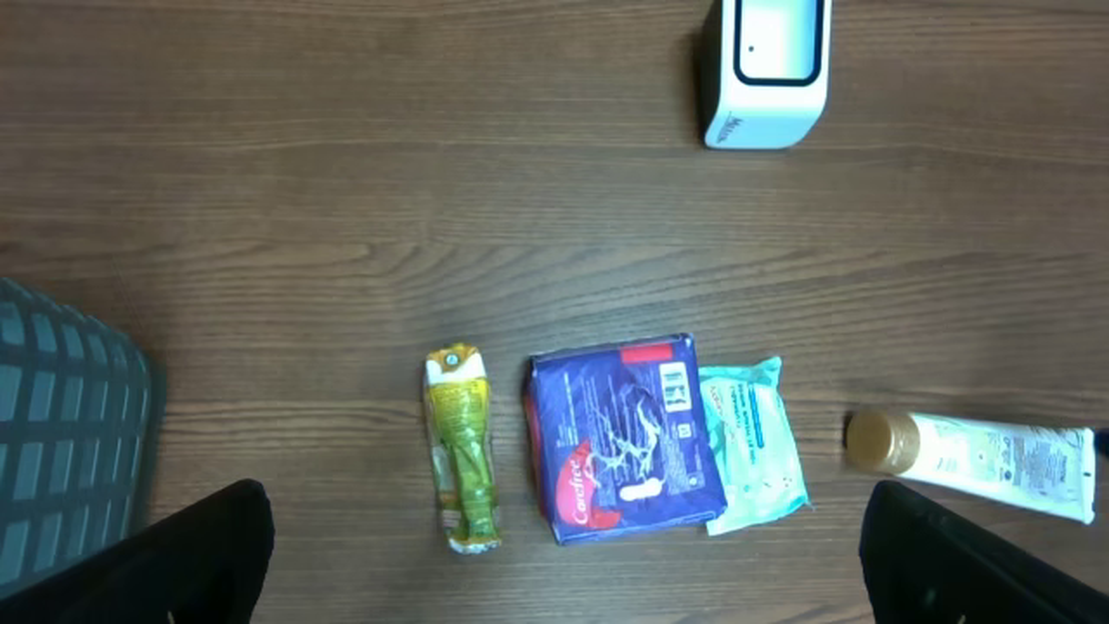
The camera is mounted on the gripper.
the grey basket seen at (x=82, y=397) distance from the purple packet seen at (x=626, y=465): 324 mm
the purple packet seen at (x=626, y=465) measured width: 121 mm
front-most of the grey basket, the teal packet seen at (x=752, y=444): The grey basket
